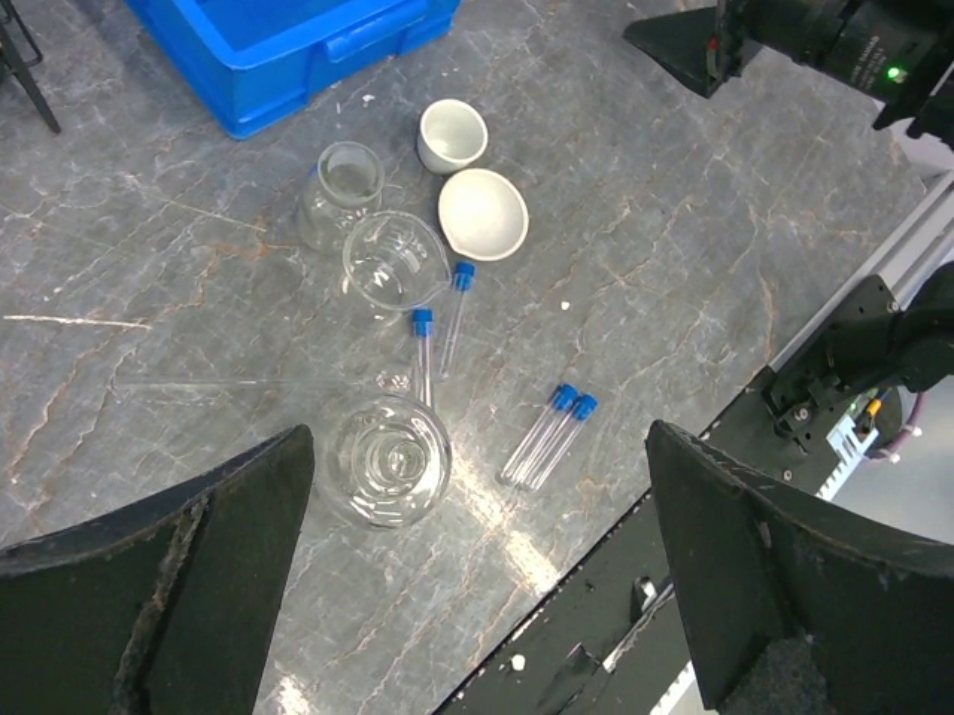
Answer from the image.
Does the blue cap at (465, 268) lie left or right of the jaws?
left

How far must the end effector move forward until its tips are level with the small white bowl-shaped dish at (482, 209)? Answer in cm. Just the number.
26.0

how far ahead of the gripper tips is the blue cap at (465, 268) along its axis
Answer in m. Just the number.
0.226

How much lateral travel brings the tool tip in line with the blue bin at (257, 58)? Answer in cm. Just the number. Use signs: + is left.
11.4

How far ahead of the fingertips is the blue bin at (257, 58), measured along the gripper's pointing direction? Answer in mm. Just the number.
225

